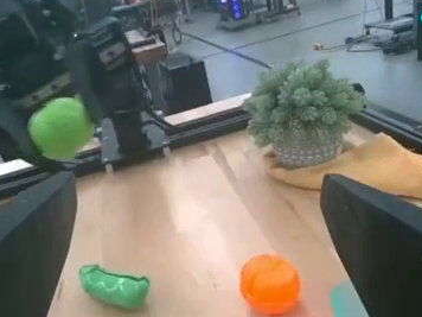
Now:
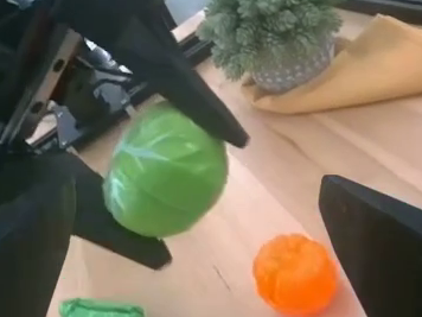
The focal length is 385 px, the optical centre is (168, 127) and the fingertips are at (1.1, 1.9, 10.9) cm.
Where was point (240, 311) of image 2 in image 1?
[221, 301]
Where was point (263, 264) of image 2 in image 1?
[249, 267]
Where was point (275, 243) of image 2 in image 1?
[260, 258]
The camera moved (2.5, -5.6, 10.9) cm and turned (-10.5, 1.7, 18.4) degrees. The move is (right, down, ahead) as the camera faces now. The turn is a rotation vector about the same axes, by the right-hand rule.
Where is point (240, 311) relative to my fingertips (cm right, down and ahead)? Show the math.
Match in image 1: (221, 301)
Lens distortion: small
With the camera's turn undone = (221, 301) rotated by (10.5, -1.7, -18.4) degrees = (245, 200)
Parallax in y = 200 - 311 = -111 px
Pixels from centre = 200 - 127 = 73 px
Depth = (focal length × move down - pixels from centre × move ahead) / parallax = (385 × (-5.6) - 73 × 10.9) / (-111) = (-2156 - 795.7) / (-111) = -2951.7 / (-111) = 26.6 cm
Right of the camera = (x - centre x) × depth / focal length = (240 - 168) × 26.6 / 385 = 5.0 cm
Down from the camera = (y - centre y) × depth / focal length = (311 - 127) × 26.6 / 385 = 12.7 cm
From the fingertips = (right, down, depth) - fingertips = (5.0, 12.7, 26.6) - (1.1, 1.9, 10.9) = (3.9, 10.8, 15.7) cm
Would closing now pinch that exact spot? no
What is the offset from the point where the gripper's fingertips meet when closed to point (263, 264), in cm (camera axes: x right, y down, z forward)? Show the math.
Match in image 1: (249, 267)
Lens distortion: small
With the camera's turn undone = (249, 267) rotated by (10.5, -1.7, -18.4) degrees = (261, 163)
Parallax in y = 163 - 264 = -101 px
Pixels from centre = 163 - 127 = 36 px
Depth = (focal length × move down - pixels from centre × move ahead) / parallax = (385 × (-5.6) - 36 × 10.9) / (-101) = (-2156 - 392.4) / (-101) = -2548.4 / (-101) = 25.2 cm
Right of the camera = (x - centre x) × depth / focal length = (263 - 168) × 25.2 / 385 = 6.2 cm
Down from the camera = (y - centre y) × depth / focal length = (264 - 127) × 25.2 / 385 = 9.0 cm
From the fingertips = (right, down, depth) - fingertips = (6.2, 9.0, 25.2) - (1.1, 1.9, 10.9) = (5.1, 7.1, 14.3) cm
Would closing now pinch that exact spot? no
